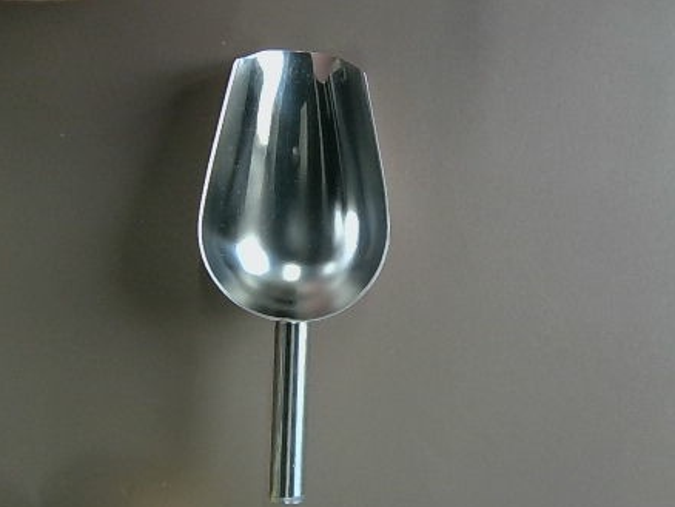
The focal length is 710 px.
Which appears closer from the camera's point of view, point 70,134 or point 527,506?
point 70,134

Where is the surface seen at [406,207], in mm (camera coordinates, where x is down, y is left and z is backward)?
(-27, -40, -414)

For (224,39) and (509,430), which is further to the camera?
(509,430)

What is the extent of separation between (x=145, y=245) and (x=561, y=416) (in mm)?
270

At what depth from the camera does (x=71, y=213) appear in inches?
15.74

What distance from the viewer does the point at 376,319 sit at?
1.375 feet

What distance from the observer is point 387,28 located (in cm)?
40.3

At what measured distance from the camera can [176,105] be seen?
1.306ft

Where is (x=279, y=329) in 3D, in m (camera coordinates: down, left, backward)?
(0.039, 0.030, -0.370)

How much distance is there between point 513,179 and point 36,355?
290 millimetres

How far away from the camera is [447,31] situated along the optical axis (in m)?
0.406

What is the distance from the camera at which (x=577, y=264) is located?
0.425 m

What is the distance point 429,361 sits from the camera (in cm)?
42.4

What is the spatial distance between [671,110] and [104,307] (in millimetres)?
351

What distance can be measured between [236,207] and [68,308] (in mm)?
114

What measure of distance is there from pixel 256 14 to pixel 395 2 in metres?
0.077

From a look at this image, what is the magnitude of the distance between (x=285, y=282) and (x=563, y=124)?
18.8 centimetres

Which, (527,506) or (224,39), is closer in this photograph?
(224,39)

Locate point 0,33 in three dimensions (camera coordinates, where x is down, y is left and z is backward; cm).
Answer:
(-11.6, 17.6, -38.8)

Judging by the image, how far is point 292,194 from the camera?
388 mm

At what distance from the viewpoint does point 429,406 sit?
427mm
